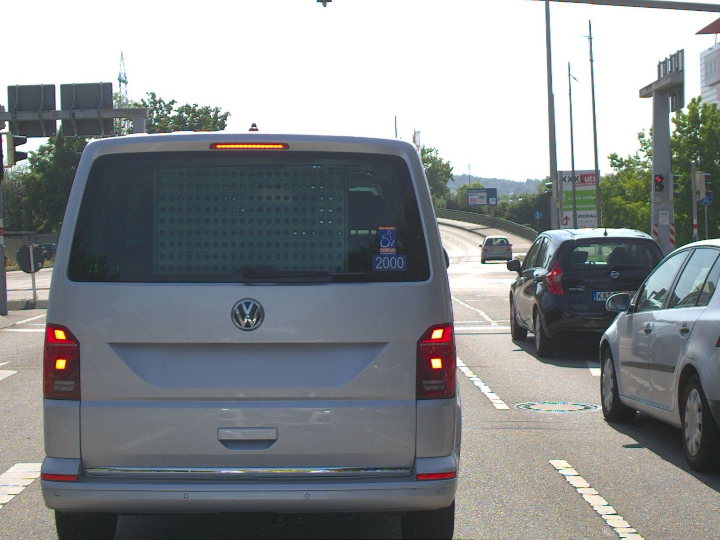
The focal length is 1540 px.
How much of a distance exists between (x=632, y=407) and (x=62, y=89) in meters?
43.8

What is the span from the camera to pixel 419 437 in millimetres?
6495

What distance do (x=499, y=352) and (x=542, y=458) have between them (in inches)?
343

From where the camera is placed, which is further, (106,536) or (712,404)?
(712,404)

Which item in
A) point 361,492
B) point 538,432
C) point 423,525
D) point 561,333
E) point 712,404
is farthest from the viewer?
point 561,333

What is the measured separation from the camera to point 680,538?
7749 mm

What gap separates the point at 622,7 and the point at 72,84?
2971cm

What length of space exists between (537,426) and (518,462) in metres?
1.86

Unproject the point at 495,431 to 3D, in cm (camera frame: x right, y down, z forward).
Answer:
(103, 122, 1177)

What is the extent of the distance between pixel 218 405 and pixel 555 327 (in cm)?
1190

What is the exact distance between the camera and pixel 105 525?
22.3 ft

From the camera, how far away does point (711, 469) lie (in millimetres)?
9410

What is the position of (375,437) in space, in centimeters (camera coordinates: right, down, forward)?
(6, 70, 645)

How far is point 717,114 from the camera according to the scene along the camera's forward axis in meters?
74.1

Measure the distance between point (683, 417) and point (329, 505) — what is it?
4201mm

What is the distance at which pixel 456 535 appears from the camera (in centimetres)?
708

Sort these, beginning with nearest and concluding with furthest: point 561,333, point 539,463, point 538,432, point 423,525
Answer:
1. point 423,525
2. point 539,463
3. point 538,432
4. point 561,333

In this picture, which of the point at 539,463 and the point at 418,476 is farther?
the point at 539,463

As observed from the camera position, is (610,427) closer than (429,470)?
No

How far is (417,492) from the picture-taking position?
6.46 metres

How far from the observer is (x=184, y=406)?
21.1 feet

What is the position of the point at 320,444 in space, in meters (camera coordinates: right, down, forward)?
(-0.17, 0.73, 6.46)

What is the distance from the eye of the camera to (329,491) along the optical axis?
6486 millimetres
